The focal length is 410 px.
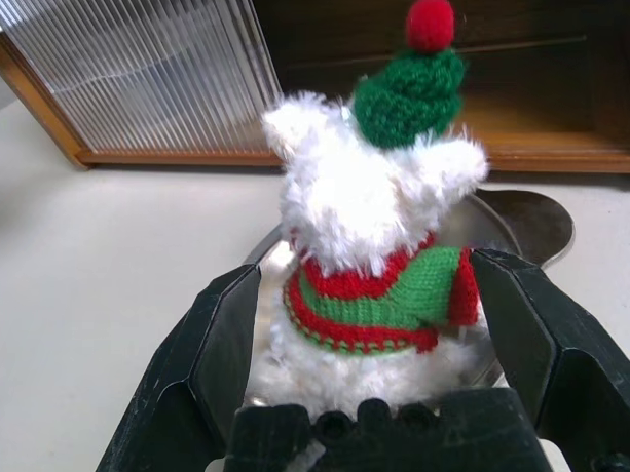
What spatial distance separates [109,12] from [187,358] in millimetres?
318

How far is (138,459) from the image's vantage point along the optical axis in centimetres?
5.8

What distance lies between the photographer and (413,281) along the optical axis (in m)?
0.14

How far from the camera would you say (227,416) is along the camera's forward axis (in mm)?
75

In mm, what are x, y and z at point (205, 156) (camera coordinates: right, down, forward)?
(-93, -67, 339)

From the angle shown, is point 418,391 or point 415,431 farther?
point 418,391

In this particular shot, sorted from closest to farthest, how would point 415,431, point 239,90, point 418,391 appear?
point 415,431 < point 418,391 < point 239,90

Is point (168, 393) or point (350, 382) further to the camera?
point (350, 382)

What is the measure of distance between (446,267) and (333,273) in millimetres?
40

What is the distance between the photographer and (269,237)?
0.704 feet

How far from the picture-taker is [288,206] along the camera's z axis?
0.452 feet

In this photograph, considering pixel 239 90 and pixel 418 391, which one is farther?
pixel 239 90

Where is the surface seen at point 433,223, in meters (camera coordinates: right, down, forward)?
(0.040, -0.004, 0.137)

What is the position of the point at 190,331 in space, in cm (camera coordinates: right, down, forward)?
(-2.3, 1.8, 7.6)

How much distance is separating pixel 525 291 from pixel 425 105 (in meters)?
0.07

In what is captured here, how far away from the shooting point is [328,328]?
14.8 centimetres

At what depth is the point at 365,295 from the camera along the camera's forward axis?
0.14 m

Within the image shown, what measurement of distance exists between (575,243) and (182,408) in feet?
0.70

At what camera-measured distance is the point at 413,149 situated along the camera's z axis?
5.04 inches

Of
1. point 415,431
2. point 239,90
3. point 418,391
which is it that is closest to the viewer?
point 415,431

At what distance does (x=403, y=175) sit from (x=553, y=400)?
78mm

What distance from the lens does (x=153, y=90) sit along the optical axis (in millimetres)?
341
